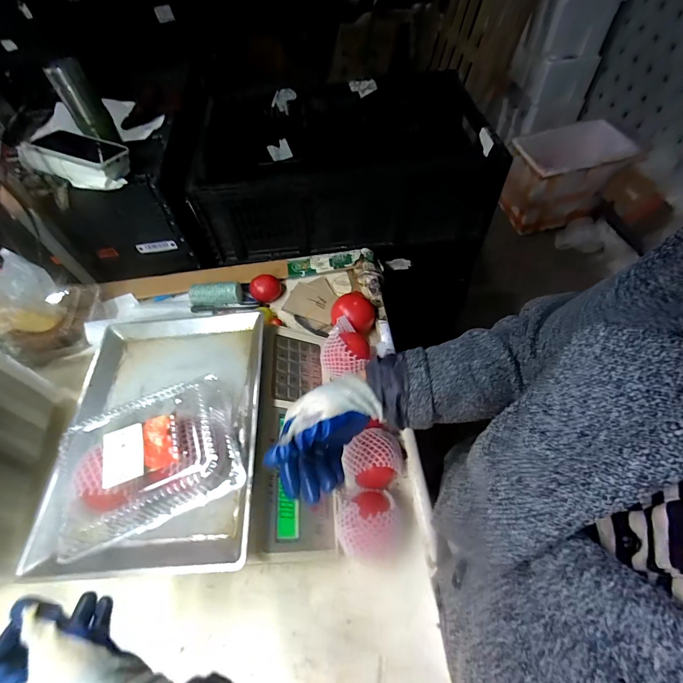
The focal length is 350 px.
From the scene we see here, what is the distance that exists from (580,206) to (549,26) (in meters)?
0.97

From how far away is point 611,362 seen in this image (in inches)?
7.74

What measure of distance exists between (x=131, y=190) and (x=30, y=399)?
38.6cm

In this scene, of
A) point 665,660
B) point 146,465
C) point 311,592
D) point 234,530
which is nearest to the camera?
point 665,660

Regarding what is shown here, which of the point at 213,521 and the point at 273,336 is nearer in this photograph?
the point at 213,521

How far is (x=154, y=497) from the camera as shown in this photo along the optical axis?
14.05 inches

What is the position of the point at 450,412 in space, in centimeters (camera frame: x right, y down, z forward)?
(12.4, 8.1, 40.1)

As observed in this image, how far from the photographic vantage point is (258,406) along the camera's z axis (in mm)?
504

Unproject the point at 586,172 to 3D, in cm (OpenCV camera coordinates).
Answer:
(113.2, -78.0, 163.1)

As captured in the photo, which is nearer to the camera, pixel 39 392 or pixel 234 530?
pixel 234 530

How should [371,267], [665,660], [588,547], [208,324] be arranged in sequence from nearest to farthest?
[665,660]
[588,547]
[208,324]
[371,267]

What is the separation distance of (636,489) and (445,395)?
226 millimetres

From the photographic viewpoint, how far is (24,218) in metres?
0.62

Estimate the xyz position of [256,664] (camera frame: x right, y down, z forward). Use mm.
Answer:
(-104, 393, 432)

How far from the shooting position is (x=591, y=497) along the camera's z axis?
0.17m

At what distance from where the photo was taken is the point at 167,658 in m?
0.44

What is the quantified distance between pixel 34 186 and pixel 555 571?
849 mm

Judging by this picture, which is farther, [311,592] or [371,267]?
[371,267]

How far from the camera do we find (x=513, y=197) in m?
1.81

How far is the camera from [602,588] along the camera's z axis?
0.511 ft

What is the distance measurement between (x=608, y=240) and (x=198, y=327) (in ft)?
6.70

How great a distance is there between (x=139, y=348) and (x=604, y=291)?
60.1 cm

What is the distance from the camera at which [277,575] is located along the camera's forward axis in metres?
0.48
